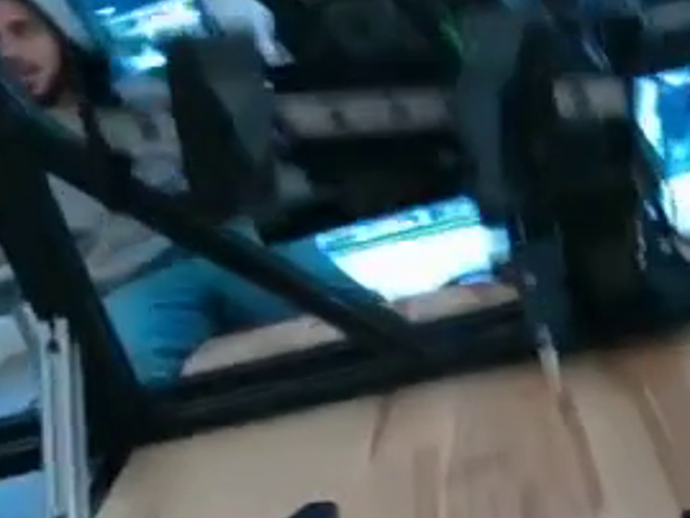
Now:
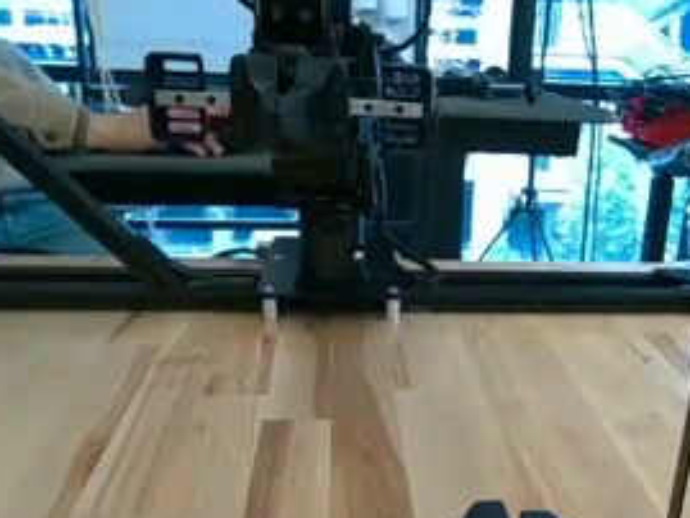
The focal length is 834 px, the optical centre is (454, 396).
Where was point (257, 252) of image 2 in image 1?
[495, 272]
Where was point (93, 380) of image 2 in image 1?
out of view
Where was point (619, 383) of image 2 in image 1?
out of view
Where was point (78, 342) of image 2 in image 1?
[337, 460]
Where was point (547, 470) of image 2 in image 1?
out of view
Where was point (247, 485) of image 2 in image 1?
out of view
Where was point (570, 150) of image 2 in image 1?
out of view
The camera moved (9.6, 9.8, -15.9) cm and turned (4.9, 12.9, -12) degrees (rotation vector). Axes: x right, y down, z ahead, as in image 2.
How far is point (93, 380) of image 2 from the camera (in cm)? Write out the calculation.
Same point in image 1: out of view, so can't triangulate
Depth by eye ≈ 58.2 cm
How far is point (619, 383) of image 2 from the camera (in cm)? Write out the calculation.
Same point in image 1: out of view, so can't triangulate
Depth by eye ≈ 62.4 cm
